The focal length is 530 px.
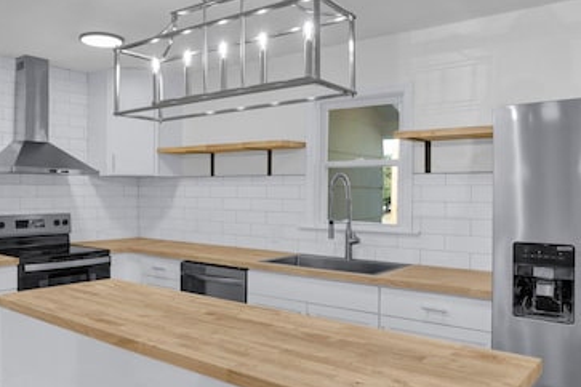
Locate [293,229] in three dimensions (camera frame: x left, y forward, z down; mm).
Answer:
(-10, 4117, 279)

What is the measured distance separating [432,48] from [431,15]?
0.30m

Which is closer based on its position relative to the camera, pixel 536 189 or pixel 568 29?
pixel 536 189

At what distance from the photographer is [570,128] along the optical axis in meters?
2.47

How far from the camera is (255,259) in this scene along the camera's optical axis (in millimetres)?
3713

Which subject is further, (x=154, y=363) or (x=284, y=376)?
(x=154, y=363)

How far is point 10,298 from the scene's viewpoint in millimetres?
2043

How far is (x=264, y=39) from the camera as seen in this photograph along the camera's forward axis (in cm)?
173

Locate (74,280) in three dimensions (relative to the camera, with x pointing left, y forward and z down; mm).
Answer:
(1612, 3765, 651)

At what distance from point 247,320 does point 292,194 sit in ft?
7.67

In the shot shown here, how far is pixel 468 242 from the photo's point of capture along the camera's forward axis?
3.43m

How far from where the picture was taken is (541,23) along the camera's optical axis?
3.21 meters

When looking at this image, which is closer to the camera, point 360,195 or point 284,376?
point 284,376

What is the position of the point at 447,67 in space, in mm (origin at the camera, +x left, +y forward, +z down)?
(-976, 3513, -797)

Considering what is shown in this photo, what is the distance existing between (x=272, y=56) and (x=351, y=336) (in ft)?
9.78

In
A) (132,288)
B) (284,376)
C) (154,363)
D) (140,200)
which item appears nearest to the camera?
(284,376)

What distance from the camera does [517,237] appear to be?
8.43ft

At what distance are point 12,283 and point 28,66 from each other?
5.67ft

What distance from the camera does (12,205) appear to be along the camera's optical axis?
13.3 feet

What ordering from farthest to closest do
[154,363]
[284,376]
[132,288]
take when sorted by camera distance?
[132,288] → [154,363] → [284,376]

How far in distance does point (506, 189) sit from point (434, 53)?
1.30 metres

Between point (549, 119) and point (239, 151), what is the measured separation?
246 cm

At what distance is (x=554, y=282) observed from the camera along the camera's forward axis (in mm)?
2499
